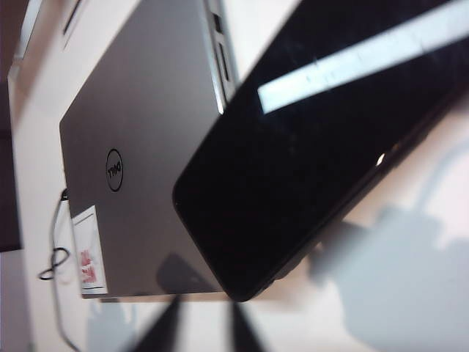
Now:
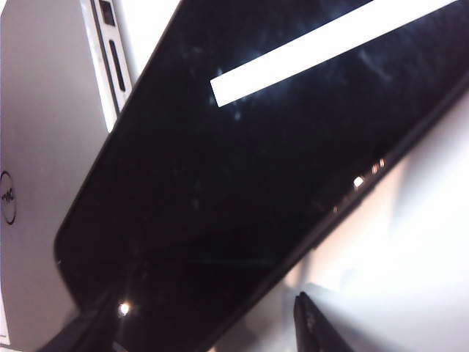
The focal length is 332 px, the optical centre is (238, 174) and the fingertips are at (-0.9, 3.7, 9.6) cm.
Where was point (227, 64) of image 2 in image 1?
[321, 52]
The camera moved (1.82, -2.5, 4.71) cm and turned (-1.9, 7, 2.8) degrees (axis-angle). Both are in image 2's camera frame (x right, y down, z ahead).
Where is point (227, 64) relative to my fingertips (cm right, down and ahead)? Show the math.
Match in image 1: (321, 52)
Lens distortion: small
Without the rotation = (321, 52) rotated by (1.9, -7, -2.8) degrees = (274, 39)
Disparity in x = 274 - 227 = 47 px
Pixels from centre = 274 - 238 = 36 px
Depth = (focal length * move right - pixels from centre * move ahead) / disparity = (332 * 1.82 - 36 * 4.71) / 47 = (604.24 - 169.56) / 47 = 434.68 / 47 = 9.2 cm
Right of the camera = (x - centre x) * depth / focal length = (227 - 238) * 9.2 / 332 = -0.3 cm
Down from the camera = (y - centre y) * depth / focal length = (64 - 174) * 9.2 / 332 = -3.0 cm
Offset = (right, down, depth) - fingertips = (-0.3, -3.0, 9.2) - (-0.9, 3.7, 9.6) = (0.6, -6.7, -0.4) cm
Is that point where the fingertips would close? no
